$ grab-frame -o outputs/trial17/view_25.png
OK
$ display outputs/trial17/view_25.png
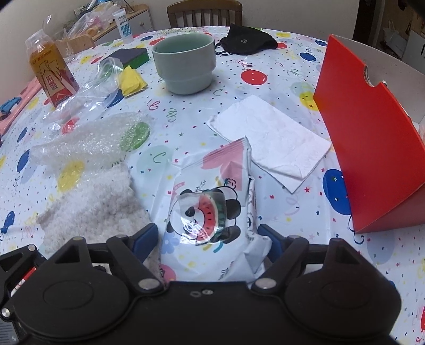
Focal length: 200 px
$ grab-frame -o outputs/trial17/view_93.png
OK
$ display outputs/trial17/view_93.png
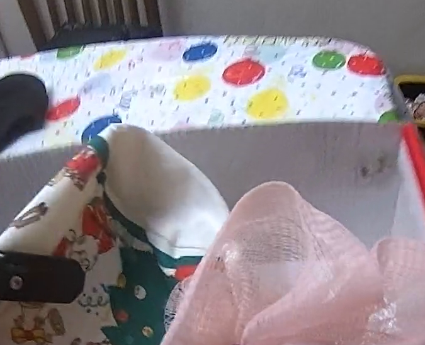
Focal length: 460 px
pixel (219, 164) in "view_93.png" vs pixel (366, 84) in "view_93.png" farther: Pixel (366, 84) in "view_93.png".
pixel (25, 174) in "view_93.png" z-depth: 256 millimeters.
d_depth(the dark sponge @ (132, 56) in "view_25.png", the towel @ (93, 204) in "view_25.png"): 154 millimeters.
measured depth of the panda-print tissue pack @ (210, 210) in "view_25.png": 129 millimeters.
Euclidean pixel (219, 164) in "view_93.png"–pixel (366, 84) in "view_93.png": 246 millimeters.
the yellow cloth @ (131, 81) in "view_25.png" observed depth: 282 millimeters.
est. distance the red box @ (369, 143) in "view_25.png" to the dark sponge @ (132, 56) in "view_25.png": 415 millimeters.
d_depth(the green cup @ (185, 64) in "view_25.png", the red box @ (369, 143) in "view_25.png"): 84 millimeters.
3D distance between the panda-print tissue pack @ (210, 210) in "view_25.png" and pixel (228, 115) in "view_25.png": 144 millimeters.
